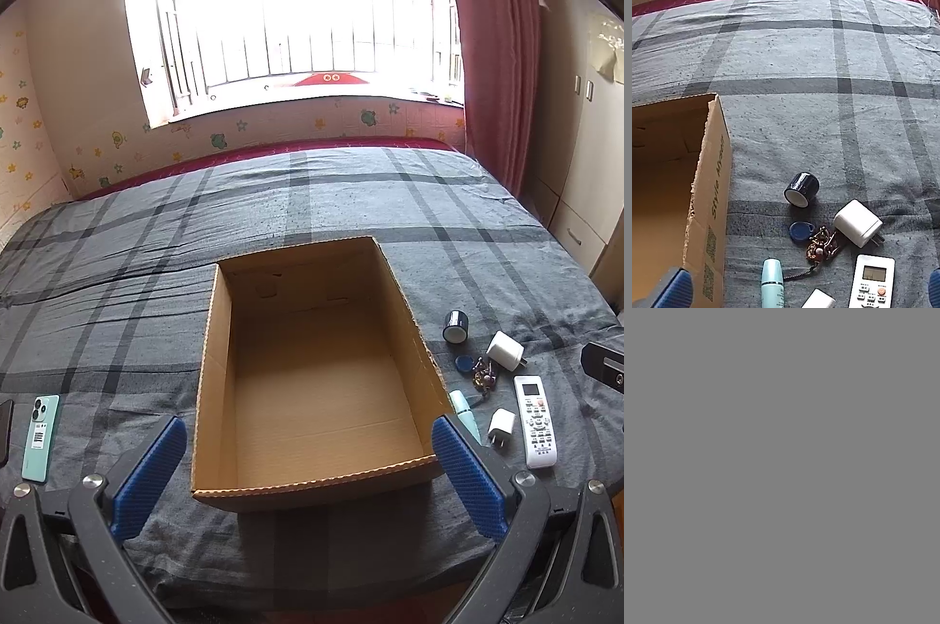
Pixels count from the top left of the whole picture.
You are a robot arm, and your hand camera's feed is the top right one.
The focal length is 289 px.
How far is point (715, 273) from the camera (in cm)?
29.0
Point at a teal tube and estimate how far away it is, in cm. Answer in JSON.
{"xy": [772, 294], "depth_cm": 30.1}
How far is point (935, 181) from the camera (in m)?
0.414
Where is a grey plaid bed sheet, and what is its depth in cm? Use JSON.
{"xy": [865, 86], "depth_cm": 55.6}
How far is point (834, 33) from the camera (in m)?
0.690
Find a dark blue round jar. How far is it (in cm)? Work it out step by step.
Position in the image: (800, 189)
Opposite edges: (791, 204), (813, 175)
Size in pixels = √((813 - 791)² + (204 - 175)²) = 36 px
True size ≈ 5.0 cm
Depth = focal length × true size / size in pixels = 289 × 5.0 / 36 = 40.1 cm
